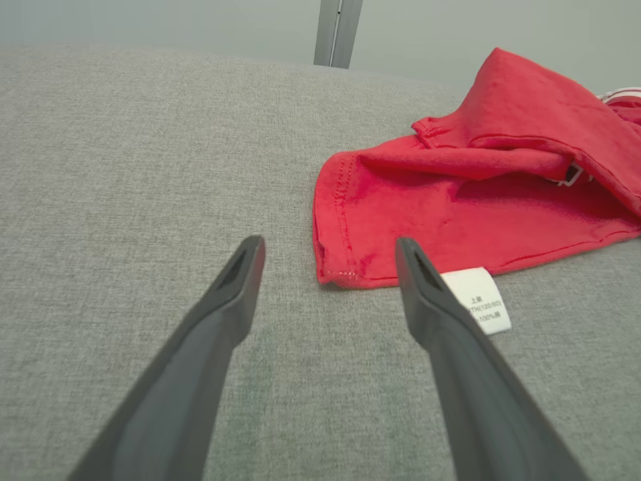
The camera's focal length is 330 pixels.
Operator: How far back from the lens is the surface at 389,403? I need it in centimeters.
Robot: Maybe 12.7 centimeters.
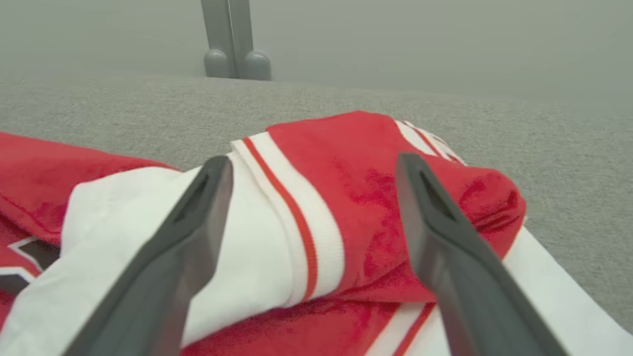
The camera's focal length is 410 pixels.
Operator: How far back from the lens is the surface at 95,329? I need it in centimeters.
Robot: Maybe 6.3 centimeters.
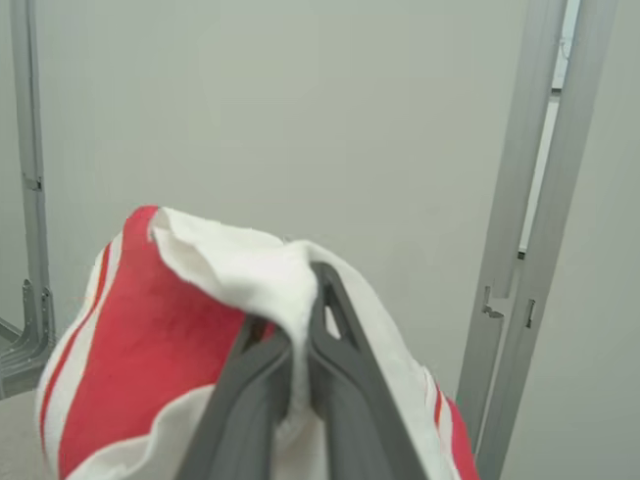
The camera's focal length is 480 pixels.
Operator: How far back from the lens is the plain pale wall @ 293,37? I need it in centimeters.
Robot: Maybe 61.5 centimeters.
